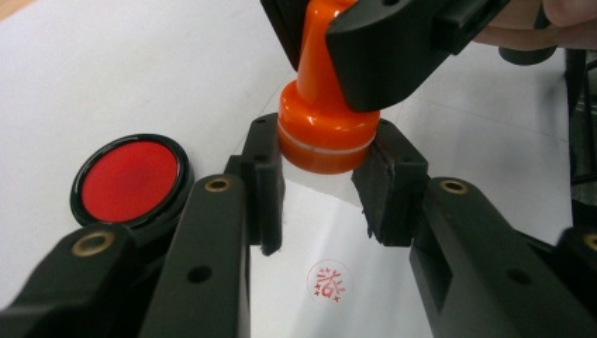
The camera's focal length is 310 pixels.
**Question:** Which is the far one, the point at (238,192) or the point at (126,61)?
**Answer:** point at (126,61)

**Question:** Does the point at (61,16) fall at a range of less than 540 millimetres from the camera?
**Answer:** yes

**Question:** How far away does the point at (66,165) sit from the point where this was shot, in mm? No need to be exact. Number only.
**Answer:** 203

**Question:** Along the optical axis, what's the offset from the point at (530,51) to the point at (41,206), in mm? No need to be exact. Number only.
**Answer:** 50

